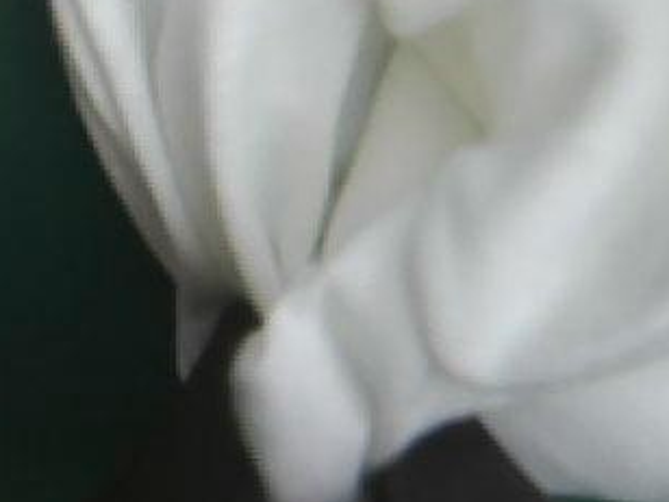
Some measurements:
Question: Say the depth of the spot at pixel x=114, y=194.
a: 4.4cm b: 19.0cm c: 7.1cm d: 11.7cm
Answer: d

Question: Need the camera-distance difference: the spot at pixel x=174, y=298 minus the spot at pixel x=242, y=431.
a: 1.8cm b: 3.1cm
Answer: b

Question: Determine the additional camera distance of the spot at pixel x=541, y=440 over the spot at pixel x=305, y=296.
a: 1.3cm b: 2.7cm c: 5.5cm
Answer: b

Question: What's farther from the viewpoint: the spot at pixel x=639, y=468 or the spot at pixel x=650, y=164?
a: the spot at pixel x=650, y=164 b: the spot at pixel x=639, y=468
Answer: b

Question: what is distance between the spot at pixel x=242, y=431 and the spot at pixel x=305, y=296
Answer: 1.4cm

